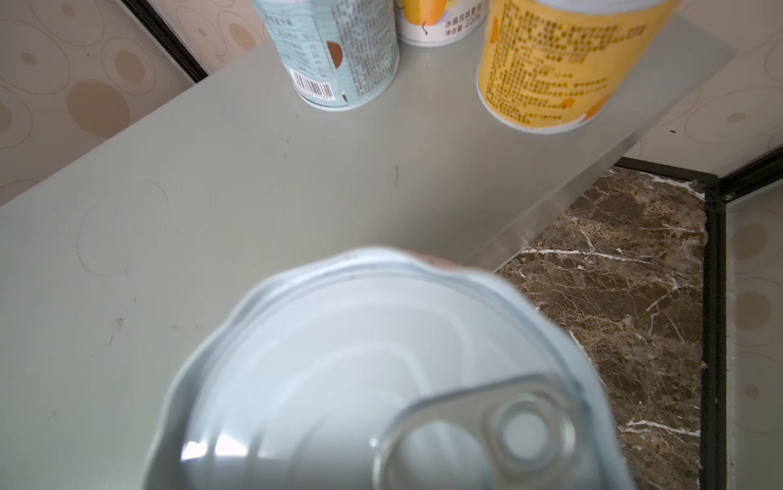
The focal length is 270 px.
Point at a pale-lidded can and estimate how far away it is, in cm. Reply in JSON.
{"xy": [332, 38], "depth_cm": 13.4}
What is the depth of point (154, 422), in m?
0.132
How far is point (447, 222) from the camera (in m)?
0.143
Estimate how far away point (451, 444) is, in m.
0.094
